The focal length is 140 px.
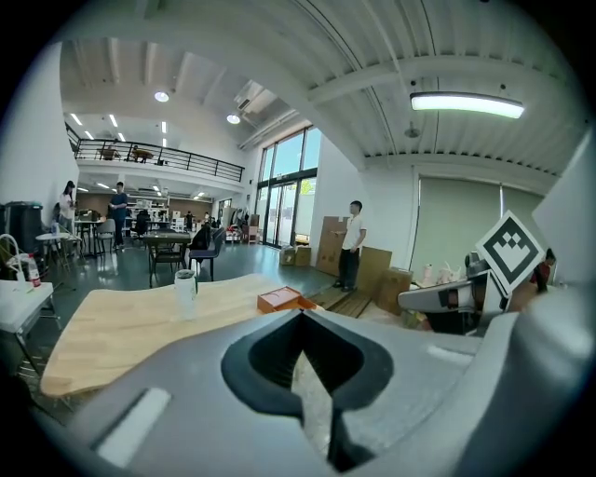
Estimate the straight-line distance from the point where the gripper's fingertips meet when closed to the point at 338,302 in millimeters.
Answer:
2095

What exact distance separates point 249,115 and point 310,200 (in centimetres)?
432.2

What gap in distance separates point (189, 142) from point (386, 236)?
745.5cm

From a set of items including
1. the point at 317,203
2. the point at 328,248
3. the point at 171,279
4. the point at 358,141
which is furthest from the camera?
the point at 317,203

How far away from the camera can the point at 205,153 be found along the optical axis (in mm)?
4724

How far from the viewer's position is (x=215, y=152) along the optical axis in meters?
5.00

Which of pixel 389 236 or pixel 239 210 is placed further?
pixel 239 210

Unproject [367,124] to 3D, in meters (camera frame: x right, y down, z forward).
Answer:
(0.975, -1.678, 1.561)

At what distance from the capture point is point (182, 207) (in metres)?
6.12

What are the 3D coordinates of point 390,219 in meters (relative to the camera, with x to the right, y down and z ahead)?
(1.707, -0.404, 2.352)

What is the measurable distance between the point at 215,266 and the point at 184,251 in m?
1.01

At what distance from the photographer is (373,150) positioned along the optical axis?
7.234ft

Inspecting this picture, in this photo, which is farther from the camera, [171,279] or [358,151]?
[358,151]

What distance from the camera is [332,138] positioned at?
5.726 feet

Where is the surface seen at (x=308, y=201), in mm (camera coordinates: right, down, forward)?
(273, -1156, 4040)

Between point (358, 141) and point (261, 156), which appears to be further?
point (261, 156)

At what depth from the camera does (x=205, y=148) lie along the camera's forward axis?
465.2cm

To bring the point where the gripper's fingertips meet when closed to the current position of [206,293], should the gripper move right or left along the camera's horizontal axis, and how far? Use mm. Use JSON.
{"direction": "left", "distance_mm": 605}

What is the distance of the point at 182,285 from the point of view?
498mm

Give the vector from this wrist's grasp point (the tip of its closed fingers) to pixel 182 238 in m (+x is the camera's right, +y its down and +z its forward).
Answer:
(-1.458, -0.078, 1.336)

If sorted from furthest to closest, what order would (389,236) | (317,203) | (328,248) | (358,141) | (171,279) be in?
(317,203) > (328,248) > (389,236) > (358,141) > (171,279)

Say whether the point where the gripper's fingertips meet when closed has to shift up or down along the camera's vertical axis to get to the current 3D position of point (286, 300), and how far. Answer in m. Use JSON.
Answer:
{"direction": "down", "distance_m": 0.285}

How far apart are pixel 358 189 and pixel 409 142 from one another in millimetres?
1323

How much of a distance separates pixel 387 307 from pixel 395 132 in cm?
279.3

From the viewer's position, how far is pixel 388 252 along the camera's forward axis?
235.2 cm

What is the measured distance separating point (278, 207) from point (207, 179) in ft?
10.96

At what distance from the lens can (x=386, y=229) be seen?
2413mm
